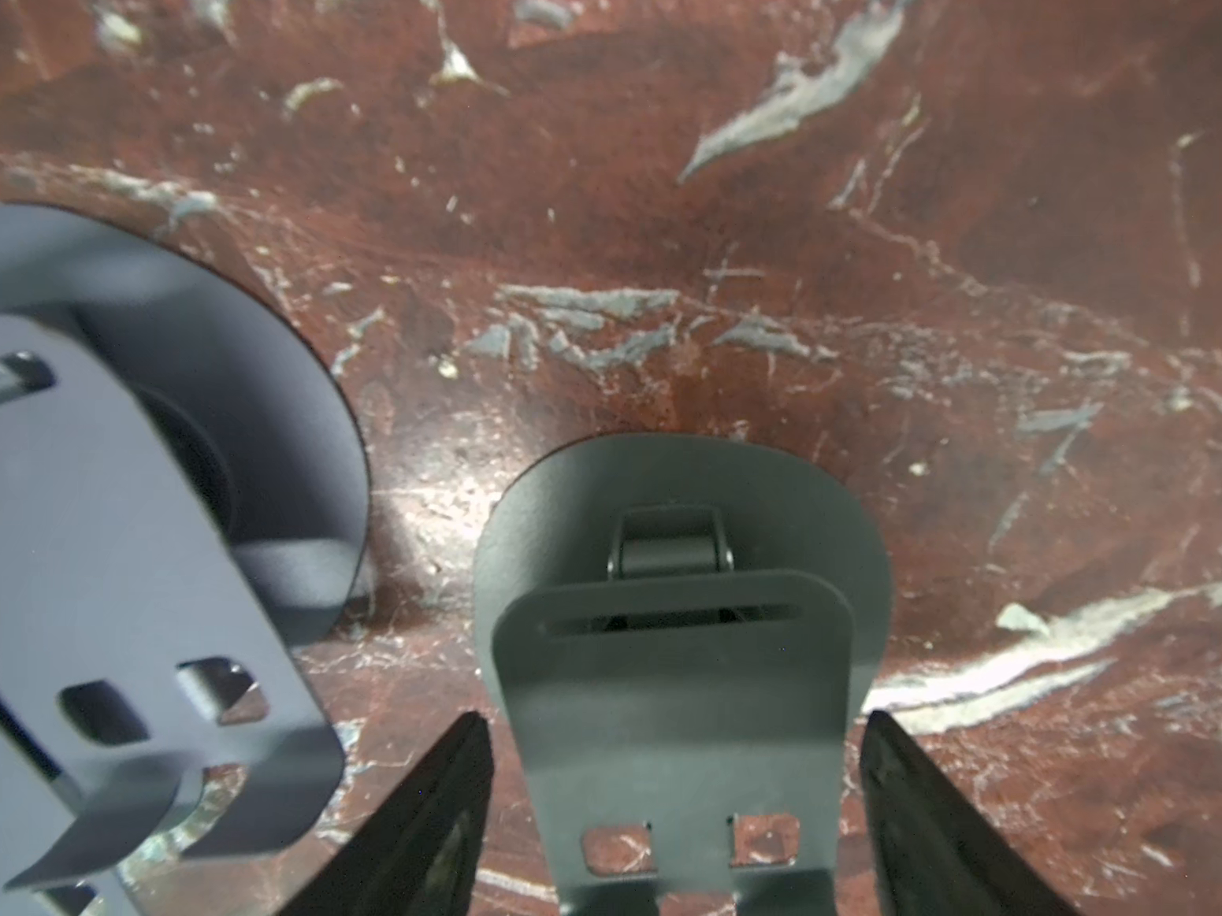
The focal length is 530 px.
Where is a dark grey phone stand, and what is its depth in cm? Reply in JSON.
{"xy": [150, 471], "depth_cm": 7.8}
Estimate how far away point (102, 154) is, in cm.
8.1
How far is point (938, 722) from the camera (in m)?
0.116
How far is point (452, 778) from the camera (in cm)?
8.1
